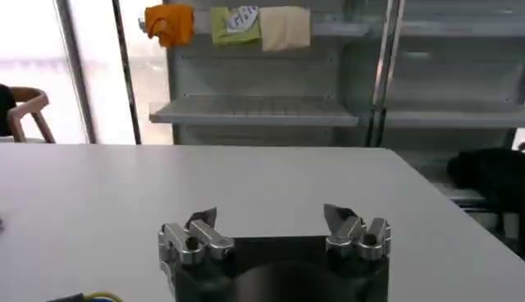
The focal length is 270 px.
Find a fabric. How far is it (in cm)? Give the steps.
Pixel: (285, 20)
Endpoints: (261, 29), (310, 26)
Size in pixels = √((310 - 261)² + (29 - 26)²) = 49 px
Physical size ≈ 19.0 cm
Distance = focal length · physical size / size in pixels = 270 · 19.0 / 49 = 104.7 cm
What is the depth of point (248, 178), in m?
0.496
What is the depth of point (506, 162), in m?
1.218
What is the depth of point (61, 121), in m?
1.894
